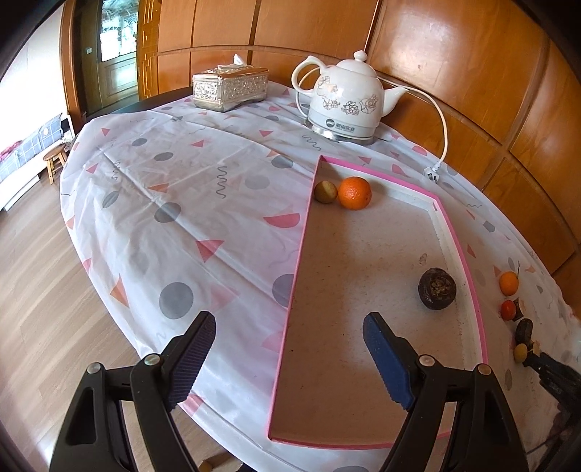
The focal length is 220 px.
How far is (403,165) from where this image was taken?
0.322 metres

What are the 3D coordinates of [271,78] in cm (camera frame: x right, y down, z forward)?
(-5.0, -53.1, 52.6)

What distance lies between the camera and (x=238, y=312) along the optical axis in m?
0.158

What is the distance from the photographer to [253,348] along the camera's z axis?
14.5cm

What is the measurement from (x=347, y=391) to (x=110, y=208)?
0.991 feet

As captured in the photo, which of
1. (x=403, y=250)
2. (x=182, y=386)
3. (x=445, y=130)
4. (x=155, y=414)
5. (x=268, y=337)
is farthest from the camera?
(x=445, y=130)

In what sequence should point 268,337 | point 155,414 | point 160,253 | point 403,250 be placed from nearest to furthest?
point 155,414
point 268,337
point 160,253
point 403,250

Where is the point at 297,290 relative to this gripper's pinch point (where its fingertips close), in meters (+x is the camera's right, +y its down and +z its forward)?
(0.007, -0.005, 0.044)

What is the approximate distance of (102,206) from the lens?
0.201 metres

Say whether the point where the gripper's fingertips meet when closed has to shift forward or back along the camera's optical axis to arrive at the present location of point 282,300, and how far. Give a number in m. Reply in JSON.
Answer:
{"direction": "forward", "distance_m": 0.038}

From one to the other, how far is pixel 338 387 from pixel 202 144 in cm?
36.1

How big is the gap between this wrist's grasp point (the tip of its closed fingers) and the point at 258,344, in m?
0.039

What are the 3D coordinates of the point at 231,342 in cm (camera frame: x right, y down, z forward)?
(-4.0, 6.3, 14.4)

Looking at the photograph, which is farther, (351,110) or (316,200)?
(351,110)

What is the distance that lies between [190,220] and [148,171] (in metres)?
0.134

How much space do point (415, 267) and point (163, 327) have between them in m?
0.244

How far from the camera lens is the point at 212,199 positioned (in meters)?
0.228

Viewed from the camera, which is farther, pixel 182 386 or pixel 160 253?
pixel 160 253

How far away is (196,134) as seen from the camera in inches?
12.99

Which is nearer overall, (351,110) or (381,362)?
(381,362)

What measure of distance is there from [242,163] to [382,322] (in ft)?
0.856

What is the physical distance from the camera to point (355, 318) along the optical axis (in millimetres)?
166

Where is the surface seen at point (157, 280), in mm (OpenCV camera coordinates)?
(-109, 23, 163)

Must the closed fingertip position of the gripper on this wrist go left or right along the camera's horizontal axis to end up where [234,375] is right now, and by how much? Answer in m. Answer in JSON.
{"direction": "left", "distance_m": 0.036}

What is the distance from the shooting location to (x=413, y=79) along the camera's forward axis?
1.055 ft

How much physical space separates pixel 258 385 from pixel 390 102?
0.482 metres

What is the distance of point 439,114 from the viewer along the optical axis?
1.103 ft
